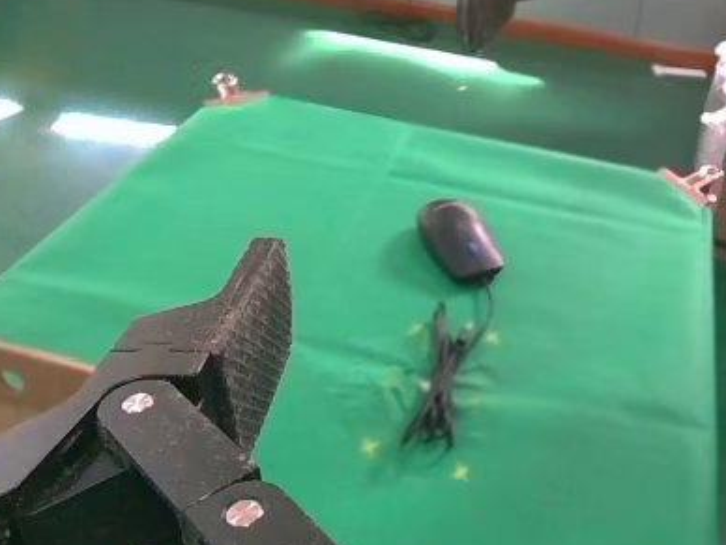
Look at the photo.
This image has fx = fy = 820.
How far is pixel (58,510) from me, looking through this camera? Answer in a sentence. Answer: I'd say 105 millimetres.
depth from camera for the mouse near (463,238)
Tell me briefly. Answer: Roughly 728 millimetres from the viewpoint.
Estimate depth: pixel (508,259). Answer in a sentence. Answer: That's 743 millimetres.
Estimate depth: pixel (12,188). Tell me briefly. Answer: Roughly 2214 millimetres from the viewpoint.
